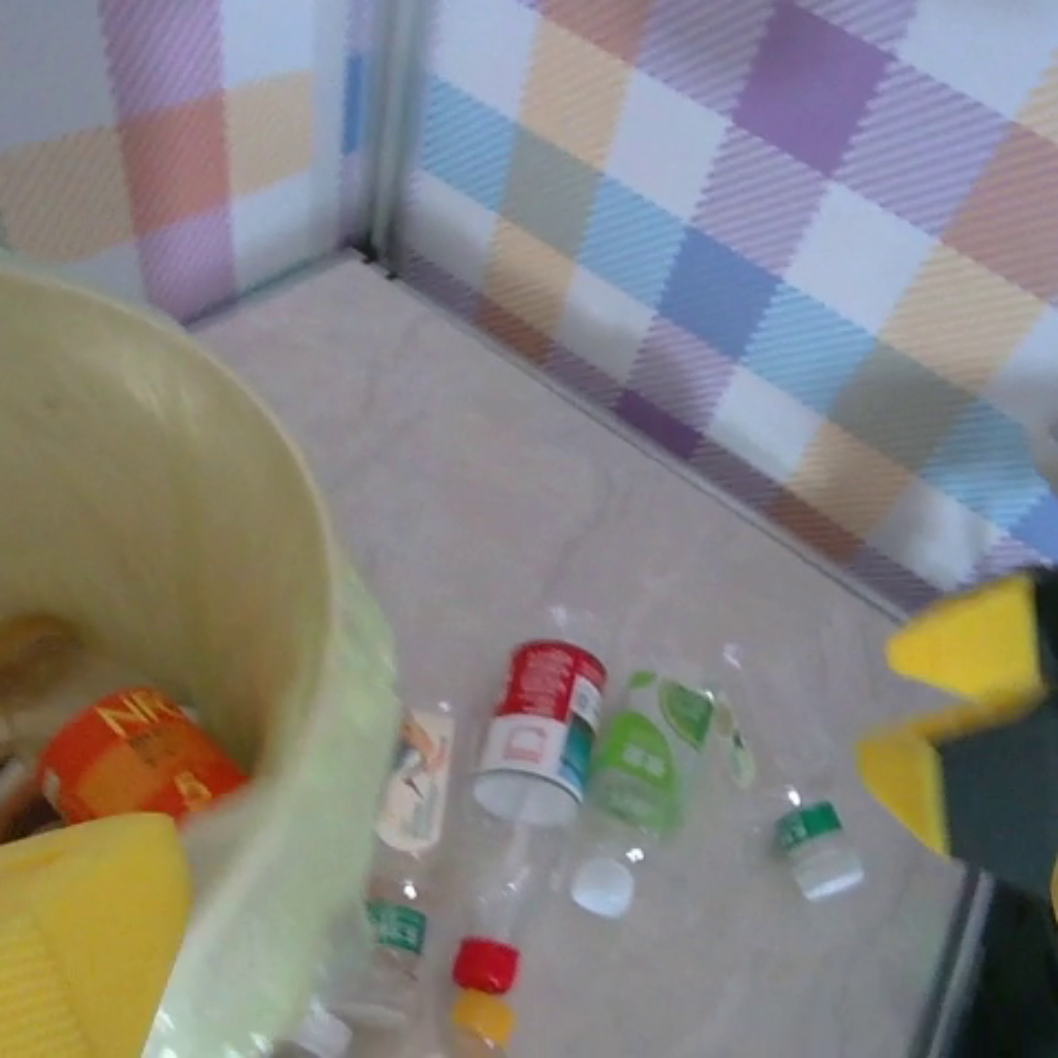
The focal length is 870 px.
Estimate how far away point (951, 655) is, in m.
0.346
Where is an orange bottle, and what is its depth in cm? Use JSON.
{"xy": [104, 737], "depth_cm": 33.6}
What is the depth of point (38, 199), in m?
0.546
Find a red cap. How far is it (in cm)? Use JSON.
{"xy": [486, 964], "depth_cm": 41.8}
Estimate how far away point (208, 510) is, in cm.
31.1
